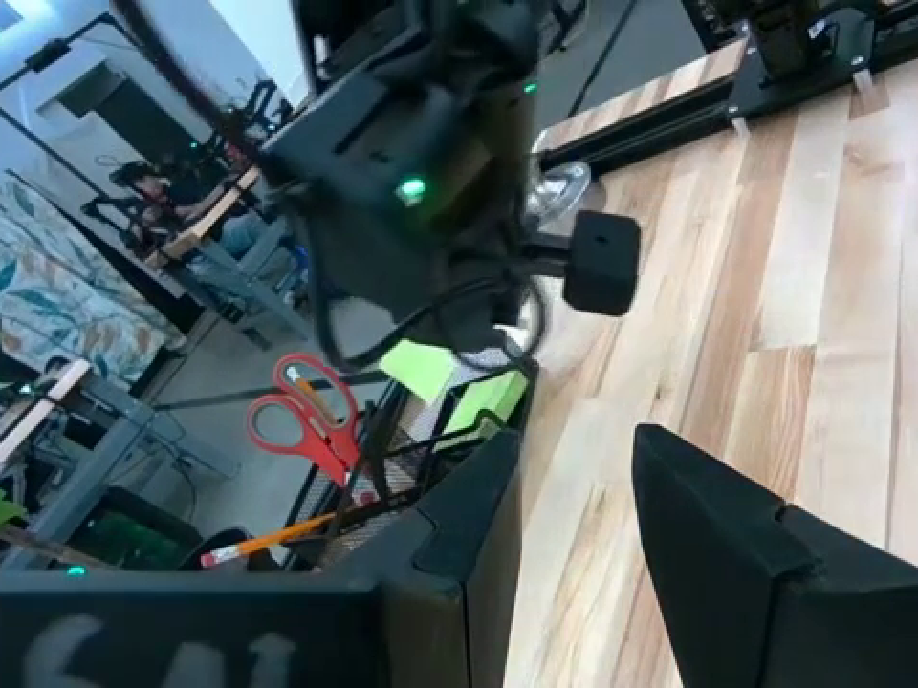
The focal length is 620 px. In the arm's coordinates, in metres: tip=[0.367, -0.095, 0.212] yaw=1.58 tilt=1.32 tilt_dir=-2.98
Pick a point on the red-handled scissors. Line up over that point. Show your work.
Red-handled scissors: at (327, 448)
Going straight down, the gripper lands: below the image
Error right in the image ≈ -0.254 m
Error up in the image ≈ 0.234 m
Image right, in the arm's axes = (cos(yaw), sin(yaw)) = (cos(1.58), sin(1.58)) = (-0.009, 1.000)
Image up, in the arm's axes = (-sin(yaw), cos(yaw)) = (-1.000, -0.009)
Move = error right × image right + error up × image up = -0.254 × (-0.009, 1.000) + 0.234 × (-1.000, -0.009) = (-0.232, -0.256) m
Goal = tip + move = (0.367, -0.095) + (-0.232, -0.256) = (0.135, -0.351) m
Length of the move = √((-0.232)² + (-0.256)²) = 0.345 m
Lined up to begin with (within 0.02 m)? 0.345 ≥ 0.02, so no
